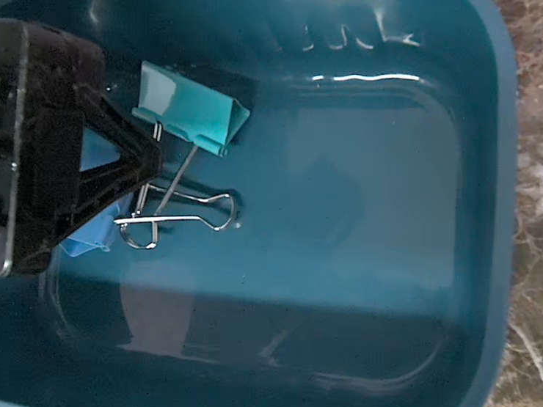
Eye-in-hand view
When you look at this photo, can you tell me which of the two, the spot at column 176, row 187 or the spot at column 328, row 312, is positioned farther away from the camera that took it? Tell me briefly.
=> The more distant is the spot at column 176, row 187.
What's the depth to the spot at column 401, row 198? Tell me briefly.
=> Estimated at 0.215 m.
In this picture, how far from the camera is the spot at column 403, row 246? Tell me briefly.
=> Somewhere near 0.210 m.
Camera distance of the spot at column 363, row 115? Tell me briefly.
=> The spot at column 363, row 115 sits about 0.229 m away.
What is the depth value of the spot at column 203, row 111? Tell me briefly.
=> The camera is 0.236 m from the spot at column 203, row 111.
